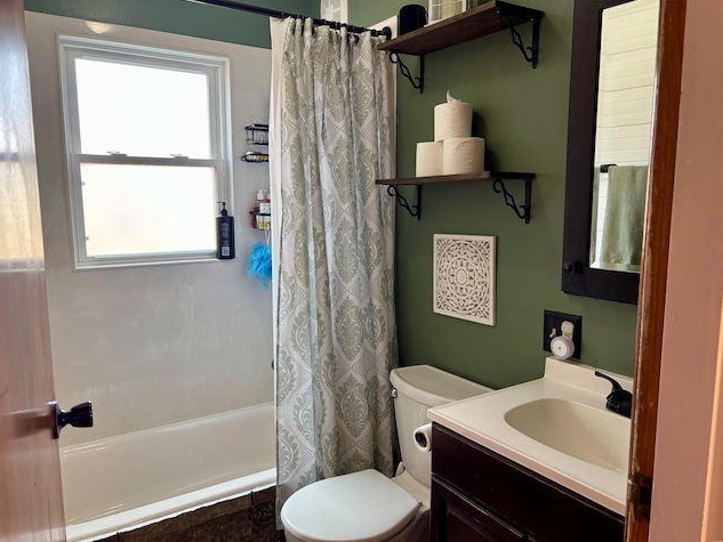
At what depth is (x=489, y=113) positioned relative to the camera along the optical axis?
6.03ft

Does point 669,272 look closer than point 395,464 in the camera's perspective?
Yes

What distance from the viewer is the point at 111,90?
2579mm

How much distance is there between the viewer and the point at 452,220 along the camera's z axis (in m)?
2.03

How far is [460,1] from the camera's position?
1.75 meters

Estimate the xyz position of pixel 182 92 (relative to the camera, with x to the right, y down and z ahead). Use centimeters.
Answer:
(-95, -94, 277)

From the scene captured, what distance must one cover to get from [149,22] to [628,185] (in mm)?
2305

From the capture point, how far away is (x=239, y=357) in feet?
9.79

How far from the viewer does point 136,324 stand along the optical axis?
105 inches

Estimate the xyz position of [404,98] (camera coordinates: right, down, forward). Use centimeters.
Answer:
(18, -73, 223)

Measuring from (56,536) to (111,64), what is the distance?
2328 mm

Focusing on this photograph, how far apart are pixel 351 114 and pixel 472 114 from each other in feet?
1.65

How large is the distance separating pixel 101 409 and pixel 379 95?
204 centimetres

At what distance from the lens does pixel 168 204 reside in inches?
110

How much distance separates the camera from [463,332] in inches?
79.9

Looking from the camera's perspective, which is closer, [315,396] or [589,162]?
[589,162]

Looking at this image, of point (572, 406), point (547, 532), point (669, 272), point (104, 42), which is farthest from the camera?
point (104, 42)

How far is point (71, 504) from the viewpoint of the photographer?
2469 mm

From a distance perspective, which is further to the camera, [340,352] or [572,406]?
[340,352]

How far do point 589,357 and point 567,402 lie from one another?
172 mm

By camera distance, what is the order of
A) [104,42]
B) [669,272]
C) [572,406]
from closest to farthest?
[669,272], [572,406], [104,42]

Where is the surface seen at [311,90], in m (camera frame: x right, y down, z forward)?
(-0.19, -0.69, 2.00)

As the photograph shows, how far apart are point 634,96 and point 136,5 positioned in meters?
2.27
